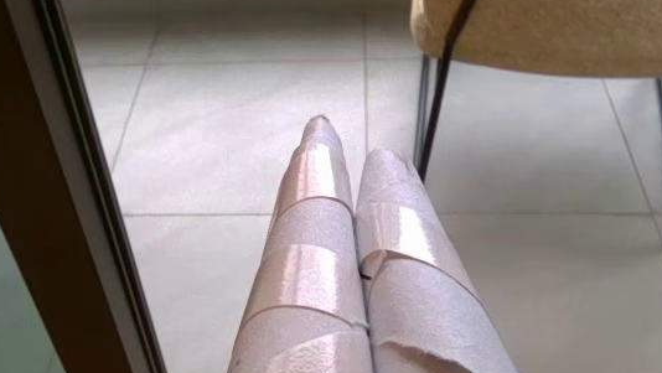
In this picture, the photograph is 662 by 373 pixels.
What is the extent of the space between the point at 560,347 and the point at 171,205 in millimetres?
863

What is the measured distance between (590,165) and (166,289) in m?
0.979

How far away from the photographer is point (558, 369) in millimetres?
1446

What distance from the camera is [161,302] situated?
1.567 metres

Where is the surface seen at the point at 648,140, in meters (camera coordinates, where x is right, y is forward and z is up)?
(0.731, 1.922, 0.099)

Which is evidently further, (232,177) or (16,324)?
(232,177)

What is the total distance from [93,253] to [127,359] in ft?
0.542

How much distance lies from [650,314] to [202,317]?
847mm

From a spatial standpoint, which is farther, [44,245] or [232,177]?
[232,177]

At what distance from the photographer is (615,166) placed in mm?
1853

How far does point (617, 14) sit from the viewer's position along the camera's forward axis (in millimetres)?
1386

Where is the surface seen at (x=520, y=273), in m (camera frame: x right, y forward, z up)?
(0.373, 1.619, -0.177)

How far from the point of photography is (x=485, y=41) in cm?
148.8

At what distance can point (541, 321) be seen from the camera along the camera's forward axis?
152.8 centimetres

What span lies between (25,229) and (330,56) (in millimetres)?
1511

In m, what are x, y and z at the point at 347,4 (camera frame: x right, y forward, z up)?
(0.046, 2.361, 0.509)

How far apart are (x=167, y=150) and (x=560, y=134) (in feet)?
3.013

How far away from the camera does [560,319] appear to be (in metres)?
1.532

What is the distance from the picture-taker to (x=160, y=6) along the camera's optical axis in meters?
2.364

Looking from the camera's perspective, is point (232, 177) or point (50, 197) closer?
point (50, 197)

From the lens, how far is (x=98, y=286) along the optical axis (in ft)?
2.572
